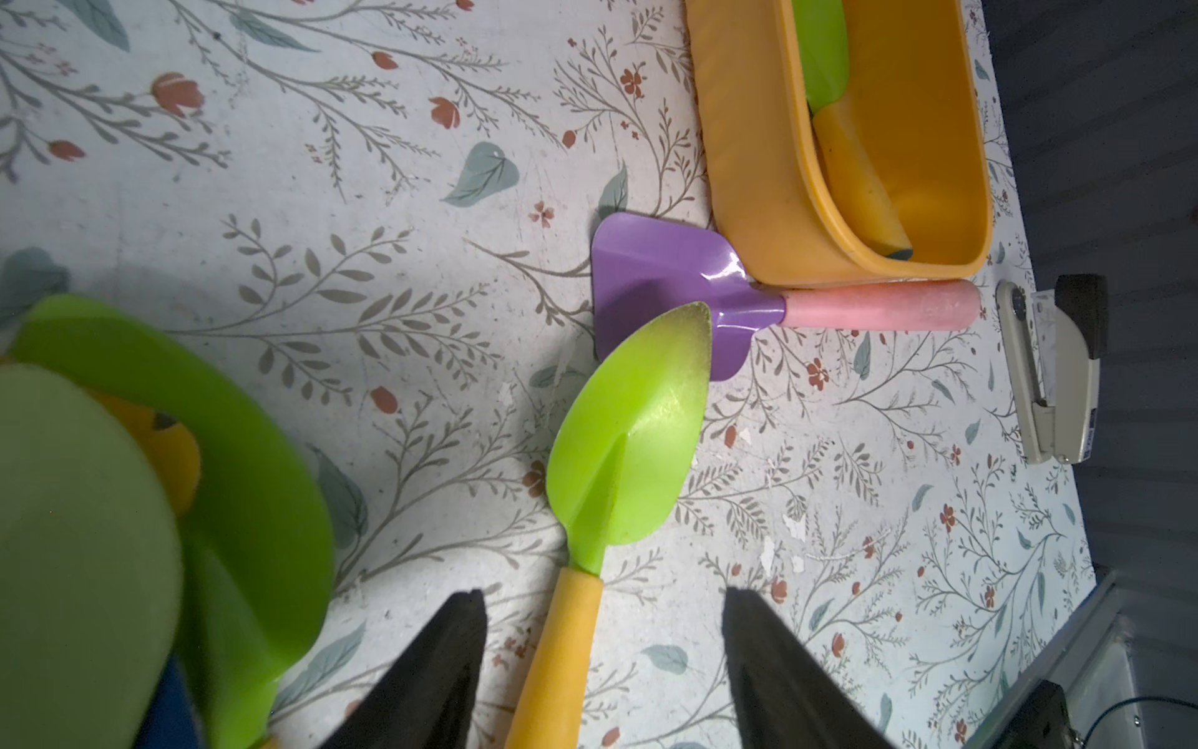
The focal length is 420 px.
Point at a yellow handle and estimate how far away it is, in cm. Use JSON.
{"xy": [546, 721], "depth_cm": 13.6}
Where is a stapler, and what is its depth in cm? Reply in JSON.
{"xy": [1058, 412], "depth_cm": 35.1}
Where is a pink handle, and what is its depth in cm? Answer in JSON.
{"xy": [908, 305], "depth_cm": 20.7}
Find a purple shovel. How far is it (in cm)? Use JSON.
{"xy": [663, 266], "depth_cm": 19.3}
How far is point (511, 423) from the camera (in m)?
0.16
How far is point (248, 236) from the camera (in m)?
0.13
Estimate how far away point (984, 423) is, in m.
0.34
